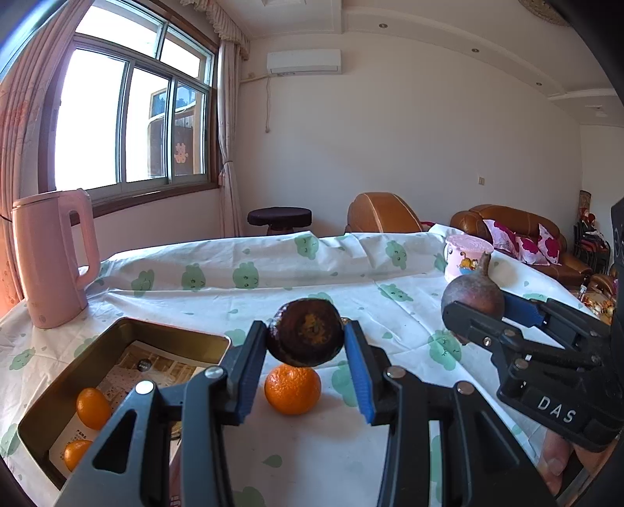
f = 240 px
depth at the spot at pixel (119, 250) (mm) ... 1049
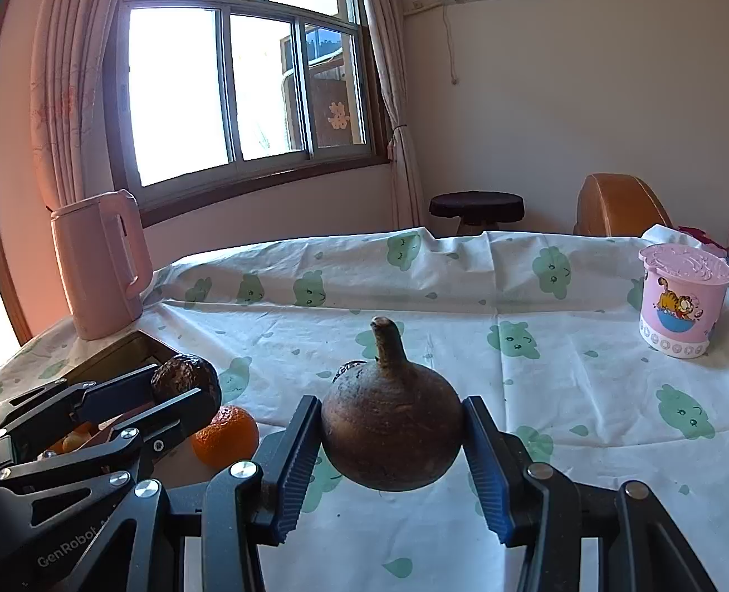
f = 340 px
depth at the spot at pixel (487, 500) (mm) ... 73
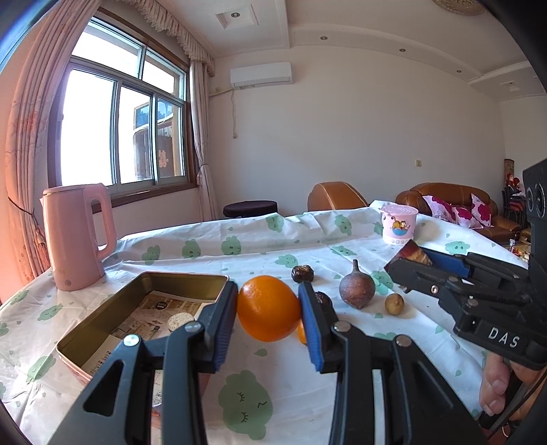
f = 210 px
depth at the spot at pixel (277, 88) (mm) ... 2203
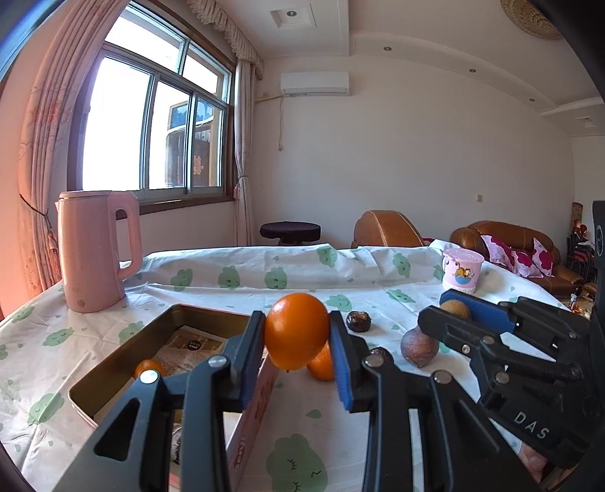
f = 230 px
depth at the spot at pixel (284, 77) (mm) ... 2082
